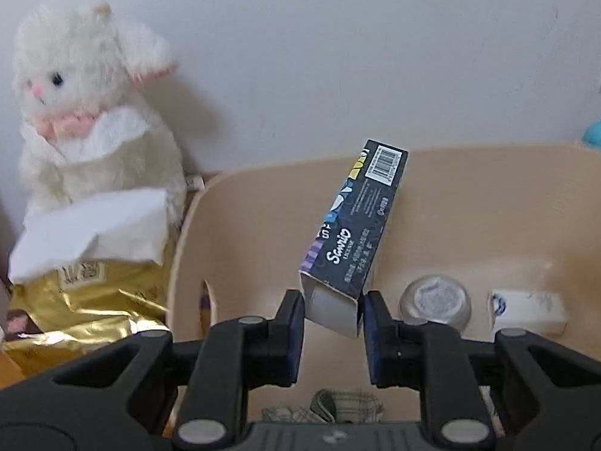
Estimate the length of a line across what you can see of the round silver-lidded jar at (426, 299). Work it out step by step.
Real size ≈ 5.3 cm
Edge pixels: (401, 295), (471, 307)
Size in pixels = √((471 - 401)² + (307 - 295)²) = 71 px
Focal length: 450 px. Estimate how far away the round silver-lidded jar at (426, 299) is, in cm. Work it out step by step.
Distance from the camera = focal length · real size / size in pixels = 450 · 5.3 / 71 = 33.6 cm
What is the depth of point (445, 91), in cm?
47.9
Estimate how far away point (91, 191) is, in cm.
33.0
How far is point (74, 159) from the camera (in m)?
0.318
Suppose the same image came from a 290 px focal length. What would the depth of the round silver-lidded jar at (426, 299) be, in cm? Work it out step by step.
Distance from the camera = focal length · real size / size in pixels = 290 · 5.3 / 71 = 21.6 cm
